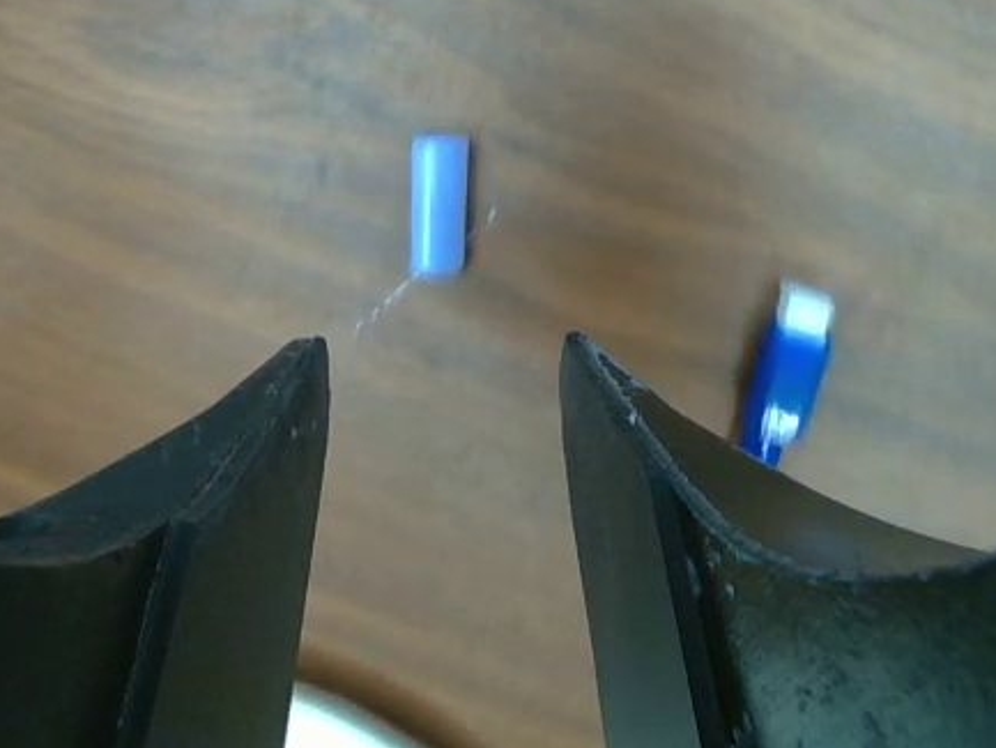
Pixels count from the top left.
How far would the fingers have to move in a straight line to touch the small blue-purple pen cap at (790,364) (inches)? No need to be exact. Say it as you would aloud.
three inches
